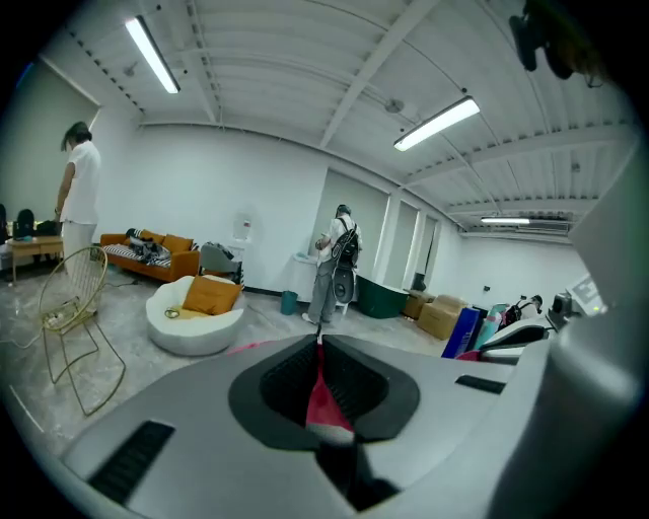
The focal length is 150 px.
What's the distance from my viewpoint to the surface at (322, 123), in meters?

1.955 meters.

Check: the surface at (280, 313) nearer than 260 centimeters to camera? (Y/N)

Y.

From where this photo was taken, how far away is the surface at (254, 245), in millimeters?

2458 millimeters.

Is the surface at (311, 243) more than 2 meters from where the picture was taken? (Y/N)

Y.

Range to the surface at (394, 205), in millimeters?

3201 millimeters.

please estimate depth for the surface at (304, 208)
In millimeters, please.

2639 millimeters.

